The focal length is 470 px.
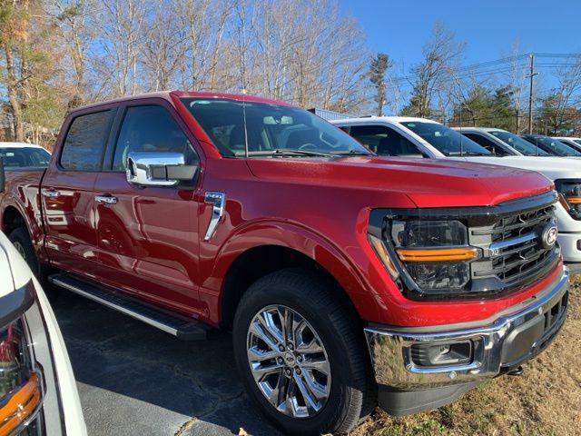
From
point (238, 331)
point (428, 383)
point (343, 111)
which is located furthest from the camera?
point (343, 111)

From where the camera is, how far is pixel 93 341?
392 cm

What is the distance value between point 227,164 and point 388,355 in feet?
4.60

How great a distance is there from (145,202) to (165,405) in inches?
51.2

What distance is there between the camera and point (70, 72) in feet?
88.5

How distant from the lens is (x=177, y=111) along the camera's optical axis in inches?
126

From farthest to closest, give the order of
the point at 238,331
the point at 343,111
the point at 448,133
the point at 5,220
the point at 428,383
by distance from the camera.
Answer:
1. the point at 343,111
2. the point at 448,133
3. the point at 5,220
4. the point at 238,331
5. the point at 428,383

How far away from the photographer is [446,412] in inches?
106

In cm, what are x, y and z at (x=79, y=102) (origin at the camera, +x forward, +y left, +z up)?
(2686, 1197, 656)

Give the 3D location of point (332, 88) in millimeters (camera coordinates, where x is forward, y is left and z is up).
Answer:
(37969, -3384, 10372)

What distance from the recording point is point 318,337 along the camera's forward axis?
2332mm

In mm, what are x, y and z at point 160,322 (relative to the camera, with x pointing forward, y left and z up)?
(3037, 835, -667)

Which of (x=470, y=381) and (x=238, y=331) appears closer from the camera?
(x=470, y=381)

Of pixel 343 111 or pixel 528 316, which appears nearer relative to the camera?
pixel 528 316

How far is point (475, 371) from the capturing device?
6.81 ft

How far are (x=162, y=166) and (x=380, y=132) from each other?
484 cm

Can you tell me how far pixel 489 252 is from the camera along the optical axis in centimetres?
211

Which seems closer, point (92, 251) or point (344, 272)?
point (344, 272)

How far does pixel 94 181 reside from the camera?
371cm

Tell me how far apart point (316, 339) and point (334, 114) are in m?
18.6

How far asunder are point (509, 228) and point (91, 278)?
10.7 ft

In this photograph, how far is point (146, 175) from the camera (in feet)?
9.43

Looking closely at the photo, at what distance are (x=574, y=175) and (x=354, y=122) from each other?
11.5 ft
